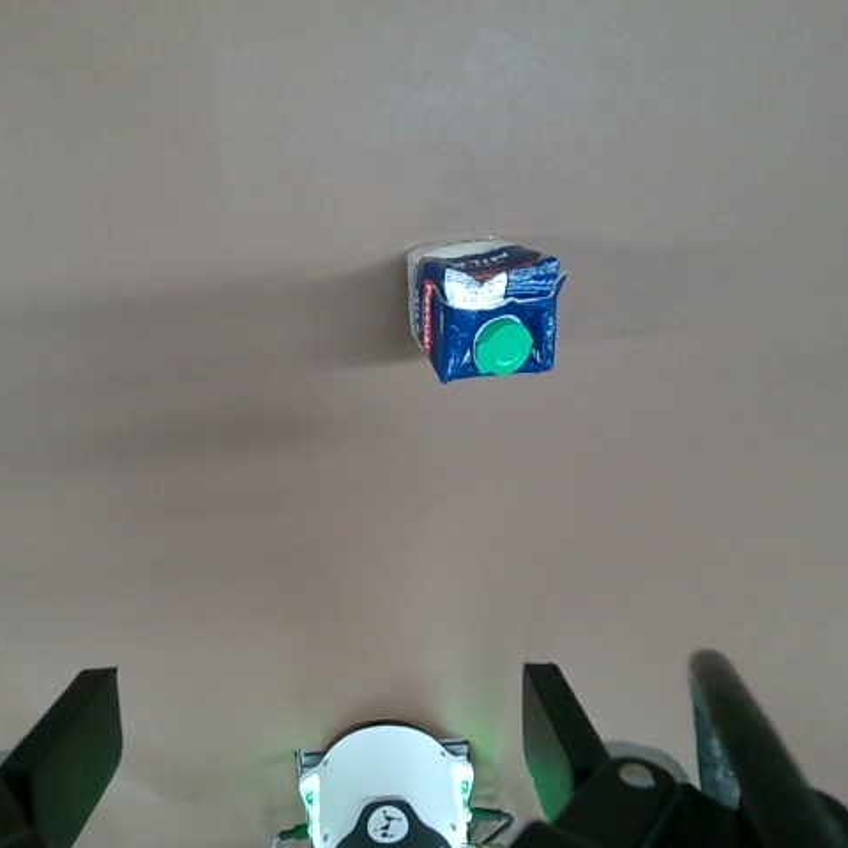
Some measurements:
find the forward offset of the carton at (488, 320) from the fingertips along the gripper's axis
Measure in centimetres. 22.6 centimeters.
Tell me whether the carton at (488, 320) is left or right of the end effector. Right.
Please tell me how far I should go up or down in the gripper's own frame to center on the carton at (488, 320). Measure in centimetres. Up: 9.3 centimeters.
